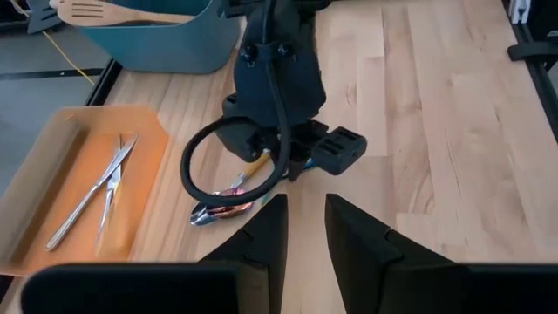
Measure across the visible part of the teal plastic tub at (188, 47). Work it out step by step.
Actual size ~ 26.0 cm
Opposite edges: (89, 36), (237, 36)
Size in the image = 237 - 89 = 148 px
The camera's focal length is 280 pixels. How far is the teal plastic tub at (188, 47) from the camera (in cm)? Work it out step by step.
Depth = focal length * actual size / size in the image = 280 * 26.0 / 148 = 49.2 cm
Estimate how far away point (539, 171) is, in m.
0.34
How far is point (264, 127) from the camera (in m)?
0.26
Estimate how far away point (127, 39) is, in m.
0.48
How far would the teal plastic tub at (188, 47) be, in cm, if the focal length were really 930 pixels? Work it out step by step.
Depth = focal length * actual size / size in the image = 930 * 26.0 / 148 = 163.4 cm
